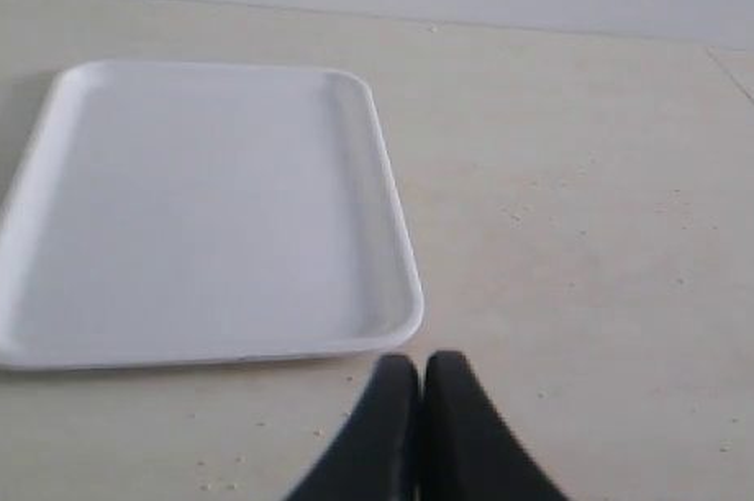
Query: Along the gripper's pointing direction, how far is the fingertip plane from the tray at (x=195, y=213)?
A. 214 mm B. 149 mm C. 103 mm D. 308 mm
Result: D
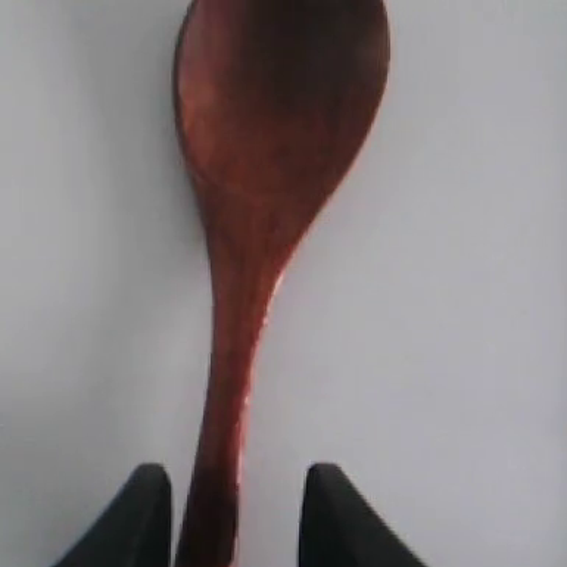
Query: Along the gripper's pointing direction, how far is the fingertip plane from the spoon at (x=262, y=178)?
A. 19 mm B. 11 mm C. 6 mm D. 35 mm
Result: D
